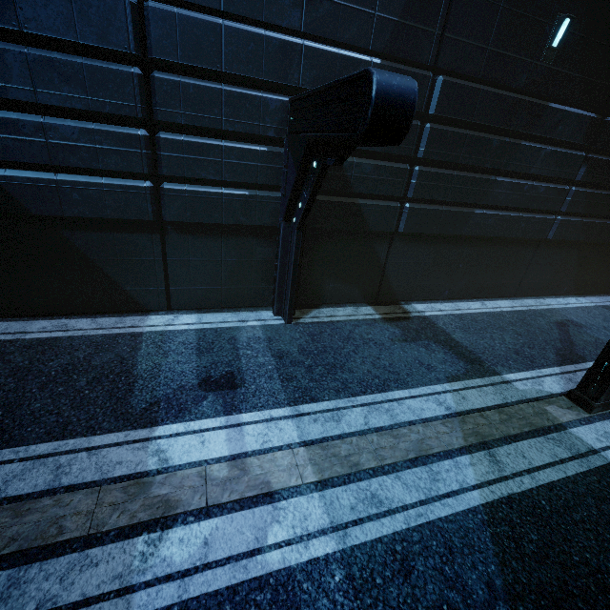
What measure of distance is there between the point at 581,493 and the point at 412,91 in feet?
20.0

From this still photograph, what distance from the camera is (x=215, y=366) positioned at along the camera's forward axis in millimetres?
6113

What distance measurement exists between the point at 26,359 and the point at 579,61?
14546 millimetres

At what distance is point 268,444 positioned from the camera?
4.70m

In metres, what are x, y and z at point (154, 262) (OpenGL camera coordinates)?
(-3.49, 0.99, -7.09)

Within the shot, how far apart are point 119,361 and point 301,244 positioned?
15.2 feet

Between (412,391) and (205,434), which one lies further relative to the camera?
(412,391)

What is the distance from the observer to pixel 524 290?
1159 cm

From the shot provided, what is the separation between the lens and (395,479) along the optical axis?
4414 mm

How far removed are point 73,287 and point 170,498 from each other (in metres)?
5.40

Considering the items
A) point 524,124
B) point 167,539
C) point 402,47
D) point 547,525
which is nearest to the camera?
point 167,539

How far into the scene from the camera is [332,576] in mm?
3307

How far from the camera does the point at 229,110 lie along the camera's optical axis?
5.98 meters

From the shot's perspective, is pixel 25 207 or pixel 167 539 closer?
pixel 167 539

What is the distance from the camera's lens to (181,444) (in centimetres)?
449

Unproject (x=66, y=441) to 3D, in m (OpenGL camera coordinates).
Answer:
(-3.38, -1.94, -4.32)

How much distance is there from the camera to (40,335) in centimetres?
634

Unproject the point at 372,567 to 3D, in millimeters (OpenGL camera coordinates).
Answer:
(753, -2943, -3418)

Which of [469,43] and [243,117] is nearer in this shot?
[243,117]

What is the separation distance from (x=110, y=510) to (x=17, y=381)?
3219 mm

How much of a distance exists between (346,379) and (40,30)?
25.6ft

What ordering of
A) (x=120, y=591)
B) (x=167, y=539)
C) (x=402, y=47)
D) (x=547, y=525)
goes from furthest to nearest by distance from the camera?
1. (x=402, y=47)
2. (x=547, y=525)
3. (x=167, y=539)
4. (x=120, y=591)

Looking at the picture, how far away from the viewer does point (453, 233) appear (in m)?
9.03
